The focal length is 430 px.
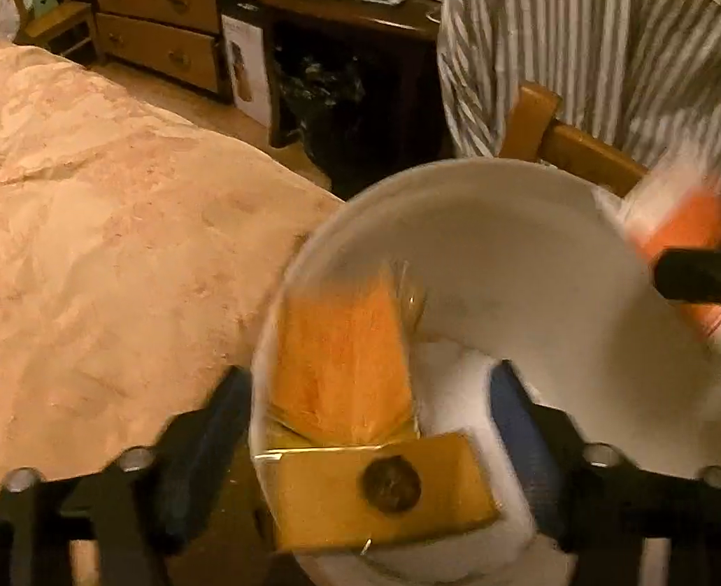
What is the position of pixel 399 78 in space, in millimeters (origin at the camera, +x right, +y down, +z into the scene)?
(72, -402, 731)

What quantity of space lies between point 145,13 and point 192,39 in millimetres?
261

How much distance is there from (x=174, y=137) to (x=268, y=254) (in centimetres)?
13.5

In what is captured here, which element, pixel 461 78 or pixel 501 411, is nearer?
pixel 501 411

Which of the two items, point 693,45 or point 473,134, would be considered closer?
point 693,45

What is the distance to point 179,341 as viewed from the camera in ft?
0.664

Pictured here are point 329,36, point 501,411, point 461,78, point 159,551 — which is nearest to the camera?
point 159,551

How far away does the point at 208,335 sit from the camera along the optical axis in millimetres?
206

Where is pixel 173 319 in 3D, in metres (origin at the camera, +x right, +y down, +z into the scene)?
(-0.097, 0.015, 0.209)

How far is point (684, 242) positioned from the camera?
5.09 inches

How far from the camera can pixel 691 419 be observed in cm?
19.9

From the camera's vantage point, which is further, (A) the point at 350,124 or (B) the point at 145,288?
(A) the point at 350,124

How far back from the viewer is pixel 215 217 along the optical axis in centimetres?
24.7

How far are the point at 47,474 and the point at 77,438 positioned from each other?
2.7 centimetres

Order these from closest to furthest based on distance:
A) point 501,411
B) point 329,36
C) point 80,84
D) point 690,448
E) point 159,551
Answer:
1. point 159,551
2. point 501,411
3. point 690,448
4. point 80,84
5. point 329,36

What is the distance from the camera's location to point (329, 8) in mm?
701

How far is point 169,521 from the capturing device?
0.211ft

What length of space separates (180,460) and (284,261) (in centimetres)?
17.5

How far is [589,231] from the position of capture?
259 mm

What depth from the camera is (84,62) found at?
1.347 m

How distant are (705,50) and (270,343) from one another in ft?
2.285

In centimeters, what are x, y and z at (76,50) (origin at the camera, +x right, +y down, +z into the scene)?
(-120.3, -98.8, 128.2)

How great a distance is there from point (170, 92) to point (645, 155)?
1.406 m
